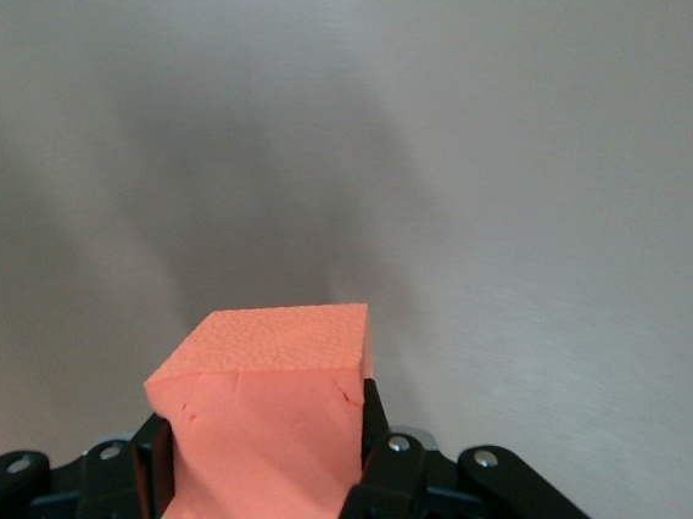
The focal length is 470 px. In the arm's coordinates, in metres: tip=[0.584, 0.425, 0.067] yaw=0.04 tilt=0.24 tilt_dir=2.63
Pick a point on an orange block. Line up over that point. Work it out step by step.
Orange block: pixel (258, 394)
Where the gripper would land: (275, 400)
Error right in the image ≈ 0.007 m (measured parallel to the ground, though from here the point appears left of the landing spot)
Error up in the image ≈ 0.016 m
Image right, in the arm's axes = (cos(yaw), sin(yaw)) = (cos(0.04), sin(0.04)) = (0.999, 0.040)
Image up, in the arm's axes = (-sin(yaw), cos(yaw)) = (-0.040, 0.999)
Move = error right × image right + error up × image up = 0.007 × (0.999, 0.040) + 0.016 × (-0.040, 0.999) = (0.006, 0.016) m
Goal = tip + move = (0.584, 0.425) + (0.006, 0.016) = (0.590, 0.441) m
Length of the move = √(0.006² + 0.016²) = 0.017 m
Lined up to begin with (within 0.02 m)? 0.017 < 0.02, so yes
